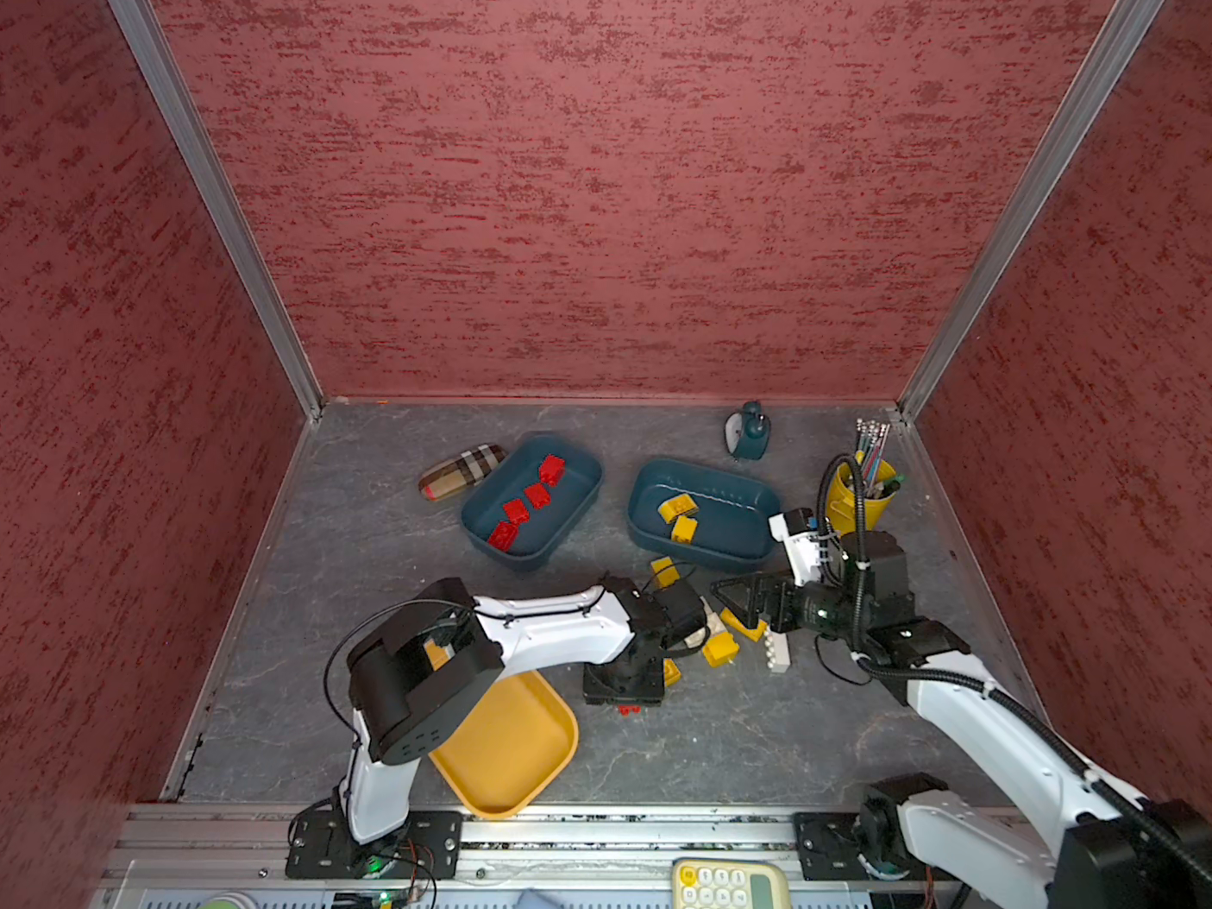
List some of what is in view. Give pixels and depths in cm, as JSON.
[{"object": "yellow lego", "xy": [682, 505], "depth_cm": 107.5}, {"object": "red lego", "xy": [552, 469], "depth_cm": 110.7}, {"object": "red lego long", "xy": [504, 533], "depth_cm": 101.9}, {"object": "yellow pen cup", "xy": [843, 498], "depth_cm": 98.3}, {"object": "plaid fabric pouch", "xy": [460, 471], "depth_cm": 109.6}, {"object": "yellow lego", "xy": [721, 647], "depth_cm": 90.0}]
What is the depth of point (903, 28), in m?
0.78
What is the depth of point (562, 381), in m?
1.25
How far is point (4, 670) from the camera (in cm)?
60.7
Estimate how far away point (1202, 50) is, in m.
0.70
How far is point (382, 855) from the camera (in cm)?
65.5
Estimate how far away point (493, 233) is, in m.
1.00
